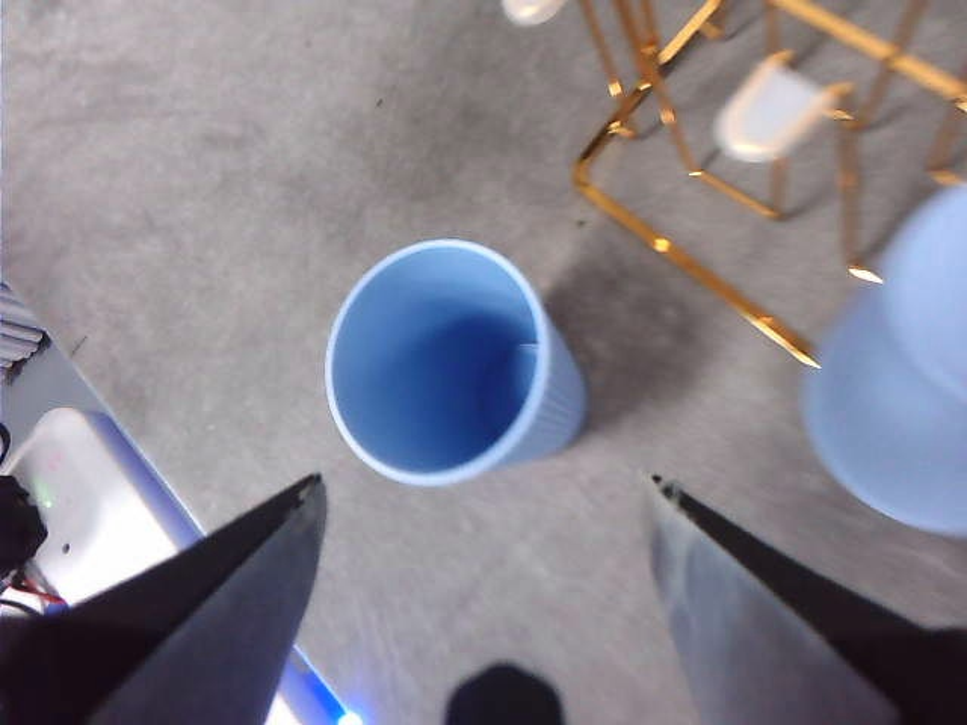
> Dragging a cursor across the photo from the right edge to the left edge, which would it pass first, the upturned cup at x=907, y=393 or the upright cup at x=446, y=364?
the upturned cup
> If this photo were flipped vertically, top to bottom, would the upturned cup at x=907, y=393 be on the left or right side of the upright cup at x=446, y=364?
right
> If the camera moved only as far as the upturned cup at x=907, y=393 is away, would it still fall short of the upright cup at x=446, y=364?
yes
